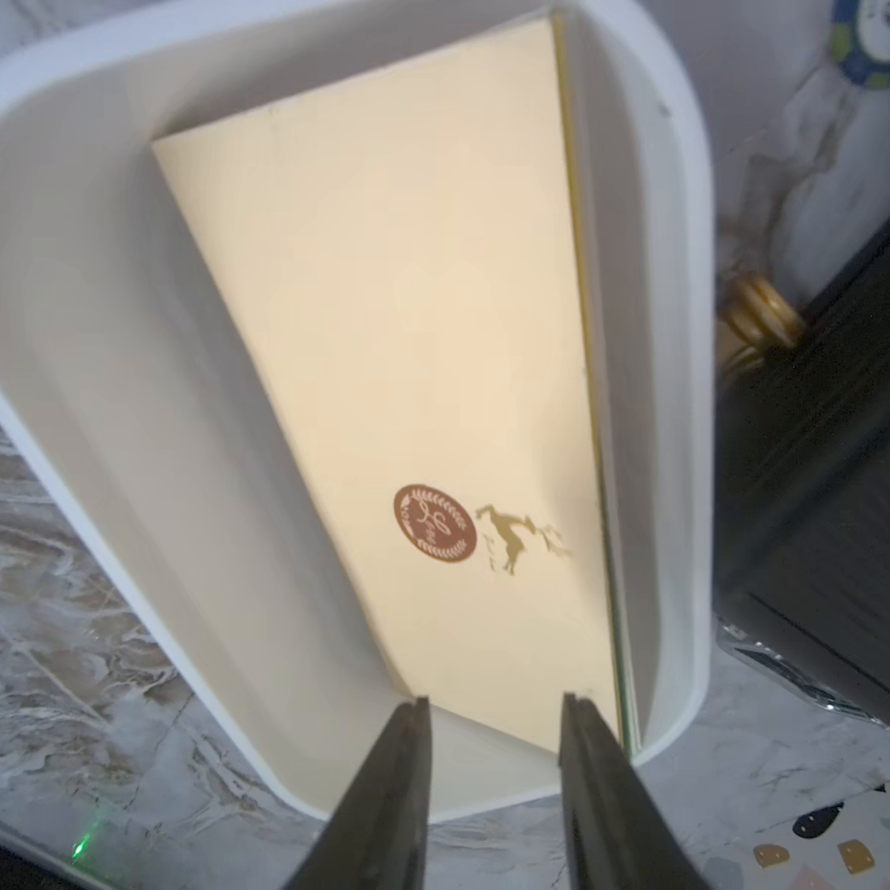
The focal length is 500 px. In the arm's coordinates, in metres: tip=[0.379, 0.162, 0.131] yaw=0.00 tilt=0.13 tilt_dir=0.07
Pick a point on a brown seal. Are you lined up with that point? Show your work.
Brown seal: at (435, 524)
Where the gripper would land: (474, 526)
Gap right in the picture ≈ -0.012 m
Gap up in the picture ≈ -0.005 m
Picture right, in the arm's axes = (cos(yaw), sin(yaw)) = (cos(0.00), sin(0.00)) = (1.000, 0.000)
Picture up, in the arm's axes = (-sin(yaw), cos(yaw)) = (0.000, 1.000)
Move = gap right × picture right + gap up × picture up = -0.012 × (1.000, 0.000) + (-0.005) × (0.000, 1.000) = (-0.012, -0.005) m
Target = tip + move = (0.379, 0.162) + (-0.012, -0.005) = (0.367, 0.157) m
Distance to move = √((-0.012)² + (-0.005)²) = 0.013 m
Lined up (within 0.02 m)? 0.013 < 0.02, so yes
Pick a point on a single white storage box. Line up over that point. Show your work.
Single white storage box: at (49, 345)
Where the gripper would land: (474, 526)
Gap right in the picture ≈ -0.099 m
Gap up in the picture ≈ 0.054 m
Picture right, in the arm's axes = (cos(yaw), sin(yaw)) = (cos(0.00), sin(0.00)) = (1.000, 0.000)
Picture up, in the arm's axes = (-sin(yaw), cos(yaw)) = (0.000, 1.000)
Move = gap right × picture right + gap up × picture up = -0.099 × (1.000, 0.000) + 0.054 × (0.000, 1.000) = (-0.099, 0.054) m
Target = tip + move = (0.379, 0.162) + (-0.099, 0.054) = (0.280, 0.216) m
Distance to move = √((-0.099)² + 0.054²) = 0.113 m
Lined up to begin with (within 0.02 m)? 0.113 ≥ 0.02, so no
